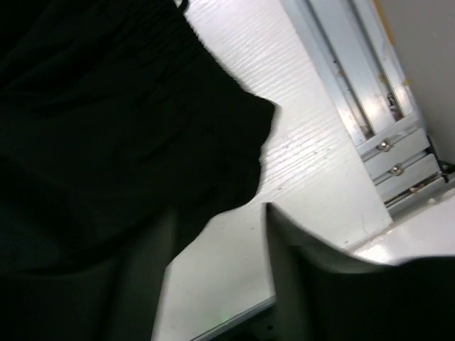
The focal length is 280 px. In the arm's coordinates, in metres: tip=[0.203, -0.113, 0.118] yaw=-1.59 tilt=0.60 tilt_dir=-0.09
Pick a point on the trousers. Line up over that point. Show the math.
Trousers: at (106, 106)
Where the gripper would land: (217, 167)
Error right in the picture ≈ -0.082 m
Error up in the picture ≈ 0.050 m
Picture right, in the arm's axes = (cos(yaw), sin(yaw)) = (cos(-1.59), sin(-1.59)) = (-0.019, -1.000)
Picture up, in the arm's axes = (-sin(yaw), cos(yaw)) = (1.000, -0.019)
Move = error right · picture right + error up · picture up = -0.082 · (-0.019, -1.000) + 0.050 · (1.000, -0.019) = (0.052, 0.081) m
Target = tip + move = (0.203, -0.113) + (0.052, 0.081) = (0.255, -0.032) m
Distance to move = √(0.052² + 0.081²) = 0.096 m
Lined up to begin with (within 0.02 m)? 0.096 ≥ 0.02, so no
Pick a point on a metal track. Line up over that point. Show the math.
Metal track: at (370, 92)
Where the gripper would land: (217, 167)
Error right in the picture ≈ 0.134 m
Error up in the picture ≈ 0.059 m
Picture right, in the arm's axes = (cos(yaw), sin(yaw)) = (cos(-1.59), sin(-1.59)) = (-0.019, -1.000)
Picture up, in the arm's axes = (-sin(yaw), cos(yaw)) = (1.000, -0.019)
Move = error right · picture right + error up · picture up = 0.134 · (-0.019, -1.000) + 0.059 · (1.000, -0.019) = (0.056, -0.135) m
Target = tip + move = (0.203, -0.113) + (0.056, -0.135) = (0.259, -0.248) m
Distance to move = √(0.056² + (-0.135)²) = 0.146 m
Lined up to begin with (within 0.02 m)? 0.146 ≥ 0.02, so no
